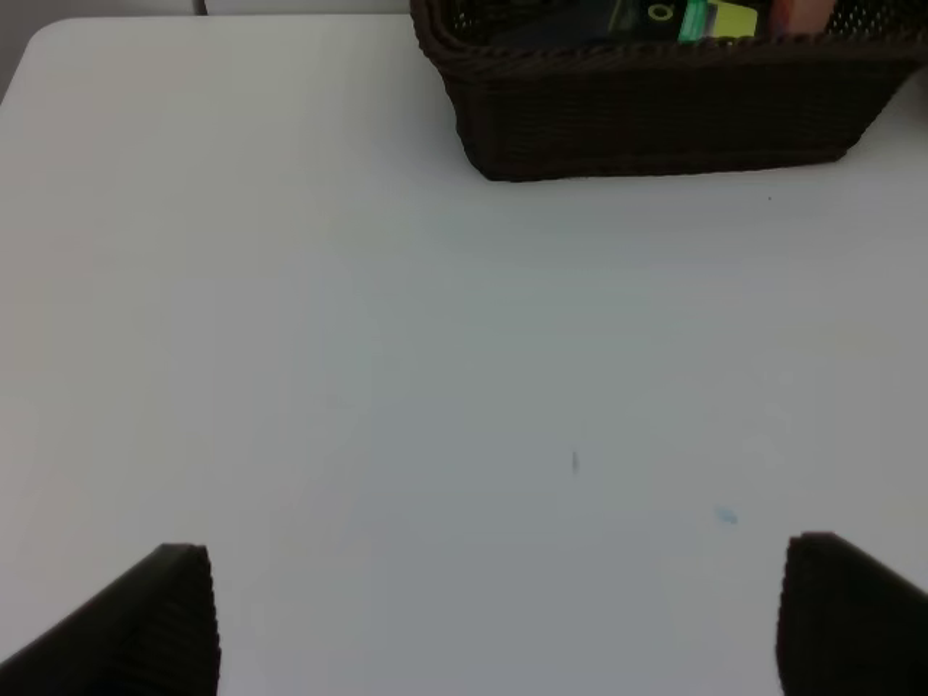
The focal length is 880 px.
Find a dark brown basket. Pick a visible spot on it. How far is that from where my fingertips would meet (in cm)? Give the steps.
Where the fingertips would meet: pixel (496, 568), depth ≈ 12.4 cm
Dark brown basket: pixel (711, 105), depth ≈ 48.6 cm
Forward = object depth - fingertip depth = 48.6 - 12.4 = 36.2 cm
Right of the fingertips ≈ 12.8 cm
Down from the fingertips ≈ -16.7 cm
Distance = sqrt(forward^2 + right^2 + down^2) = sqrt(36.2^2 + 12.8^2 + (-16.7)^2) = 41.9 cm
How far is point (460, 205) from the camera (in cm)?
52.8
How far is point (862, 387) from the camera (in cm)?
45.6
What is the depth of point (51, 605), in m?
0.379
